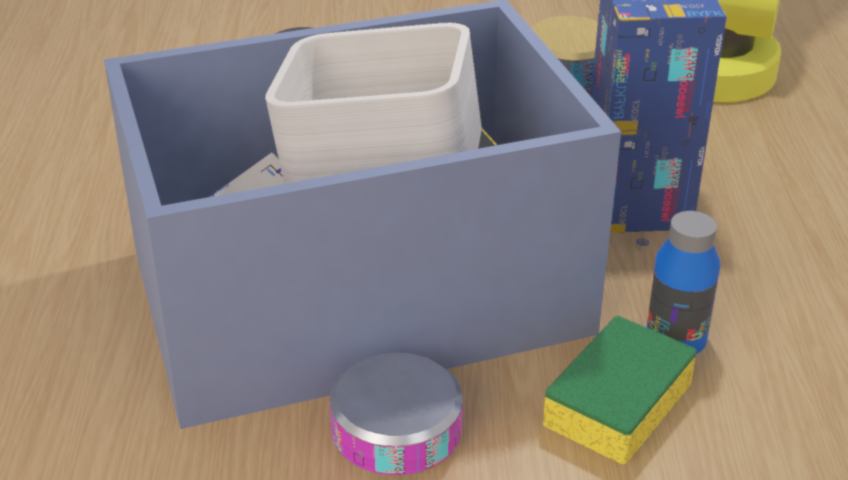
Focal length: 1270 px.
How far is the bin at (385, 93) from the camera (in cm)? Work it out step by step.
True size ≈ 14.3 cm
Opposite edges: (269, 114), (474, 78)
Size in pixels = √((474 - 269)² + (114 - 78)²) = 208 px
Depth = focal length × true size / size in pixels = 1270 × 14.3 / 208 = 87.3 cm
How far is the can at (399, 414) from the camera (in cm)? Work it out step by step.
True size ≈ 8.2 cm
Opposite edges: (330, 414), (461, 414)
Size in pixels = 461 - 330 = 131 px
Depth = focal length × true size / size in pixels = 1270 × 8.2 / 131 = 79.5 cm
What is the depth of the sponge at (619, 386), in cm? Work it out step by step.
True size ≈ 6.7 cm
Opposite edges: (579, 354), (660, 420)
Size in pixels = √((660 - 579)² + (420 - 354)²) = 104 px
Depth = focal length × true size / size in pixels = 1270 × 6.7 / 104 = 81.8 cm
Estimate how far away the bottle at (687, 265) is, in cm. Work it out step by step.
True size ≈ 9.1 cm
Opposite edges: (675, 339), (696, 212)
Size in pixels = √((696 - 675)² + (339 - 212)²) = 129 px
Depth = focal length × true size / size in pixels = 1270 × 9.1 / 129 = 89.6 cm
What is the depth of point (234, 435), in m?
0.830
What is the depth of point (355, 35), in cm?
90.3
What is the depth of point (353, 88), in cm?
92.5
